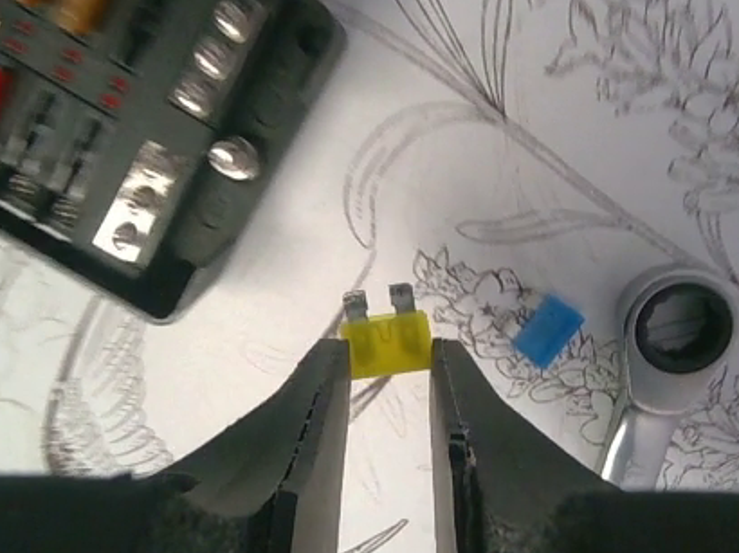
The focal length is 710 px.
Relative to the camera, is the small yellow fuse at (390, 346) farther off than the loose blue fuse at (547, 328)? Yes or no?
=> No
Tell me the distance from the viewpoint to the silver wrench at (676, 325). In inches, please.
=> About 7.7 inches
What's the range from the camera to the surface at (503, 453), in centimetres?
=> About 8.6 centimetres
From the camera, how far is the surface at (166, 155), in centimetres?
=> About 17.1 centimetres
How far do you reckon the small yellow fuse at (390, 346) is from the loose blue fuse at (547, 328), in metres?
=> About 0.068 metres
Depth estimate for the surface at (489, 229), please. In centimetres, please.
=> About 19.5 centimetres
